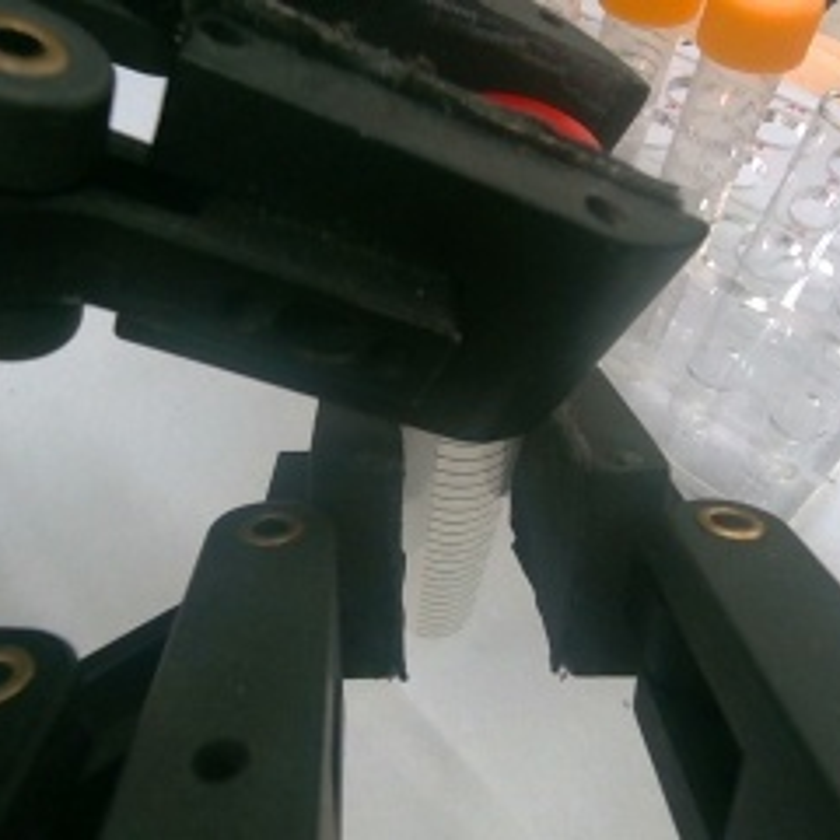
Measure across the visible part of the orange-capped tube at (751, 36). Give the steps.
Actual size ≈ 2.0 cm
Edge pixels: (698, 36), (813, 36)
Size in the image = 813 - 698 = 115 px
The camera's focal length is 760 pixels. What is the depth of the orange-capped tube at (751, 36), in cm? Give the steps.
Distance = focal length × actual size / size in the image = 760 × 2.0 / 115 = 13.2 cm
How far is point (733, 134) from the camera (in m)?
0.15
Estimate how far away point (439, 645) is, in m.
0.19
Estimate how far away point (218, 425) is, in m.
0.23
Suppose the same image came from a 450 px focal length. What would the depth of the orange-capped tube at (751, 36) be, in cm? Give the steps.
Distance = focal length × actual size / size in the image = 450 × 2.0 / 115 = 7.8 cm
